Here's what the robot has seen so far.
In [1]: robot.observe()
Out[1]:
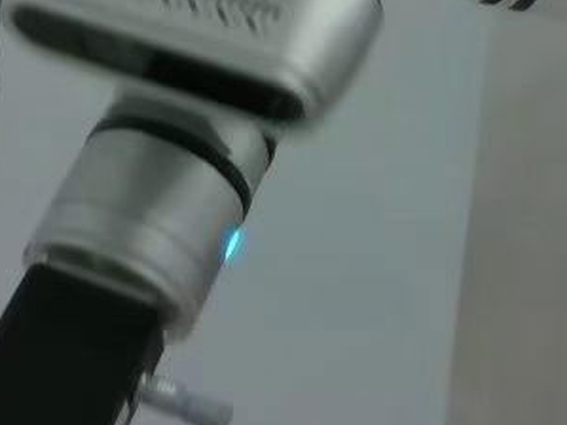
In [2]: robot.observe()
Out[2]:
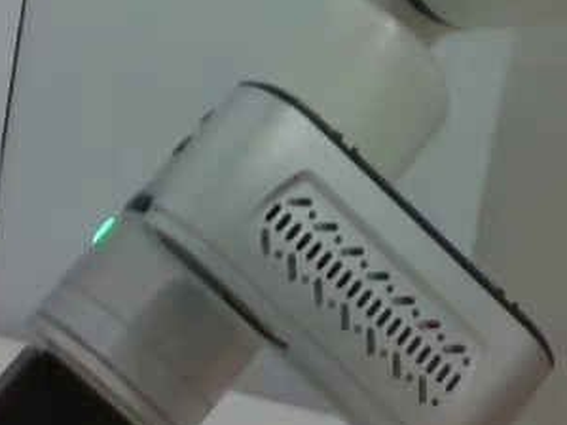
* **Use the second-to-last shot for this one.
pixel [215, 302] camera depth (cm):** 90.2
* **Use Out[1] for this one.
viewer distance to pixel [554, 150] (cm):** 195.4
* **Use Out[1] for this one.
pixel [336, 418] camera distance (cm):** 90.2
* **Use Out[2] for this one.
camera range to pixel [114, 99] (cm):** 91.7
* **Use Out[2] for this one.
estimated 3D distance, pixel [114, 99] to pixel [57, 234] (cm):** 11.9
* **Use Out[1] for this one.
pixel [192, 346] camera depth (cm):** 90.5
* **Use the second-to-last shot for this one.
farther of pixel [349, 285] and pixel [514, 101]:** pixel [514, 101]
